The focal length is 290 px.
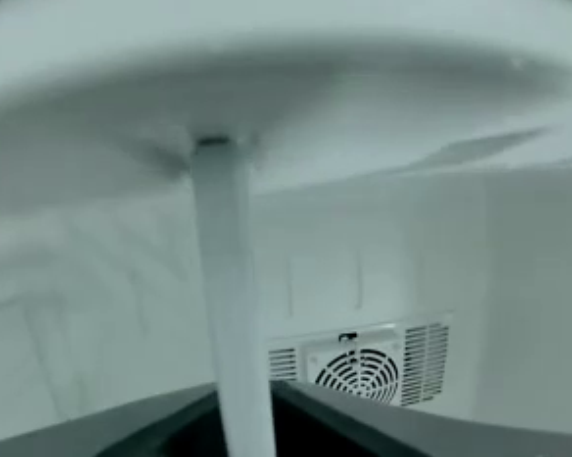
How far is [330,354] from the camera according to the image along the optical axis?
0.784 ft

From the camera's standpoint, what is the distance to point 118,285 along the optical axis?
0.688 ft

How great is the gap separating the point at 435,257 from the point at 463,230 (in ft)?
0.117

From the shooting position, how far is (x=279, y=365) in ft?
0.771

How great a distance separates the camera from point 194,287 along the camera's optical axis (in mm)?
221

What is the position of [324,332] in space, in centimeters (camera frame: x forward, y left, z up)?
(23.7, -3.3, -8.6)

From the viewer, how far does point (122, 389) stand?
212 mm

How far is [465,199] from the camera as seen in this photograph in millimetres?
240

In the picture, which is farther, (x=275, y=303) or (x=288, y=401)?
(x=275, y=303)

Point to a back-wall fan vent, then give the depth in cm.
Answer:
[355, 367], 24.3 cm

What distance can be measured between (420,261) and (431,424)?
193 millimetres

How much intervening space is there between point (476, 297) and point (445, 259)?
54 millimetres

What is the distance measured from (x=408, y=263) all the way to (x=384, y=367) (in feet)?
0.316

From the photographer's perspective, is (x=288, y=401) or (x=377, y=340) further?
(x=377, y=340)

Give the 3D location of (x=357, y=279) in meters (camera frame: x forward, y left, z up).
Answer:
(0.236, -0.058, -0.041)

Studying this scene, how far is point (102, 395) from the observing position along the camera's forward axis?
208mm

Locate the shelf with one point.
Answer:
[230, 101]

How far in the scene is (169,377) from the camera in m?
0.220
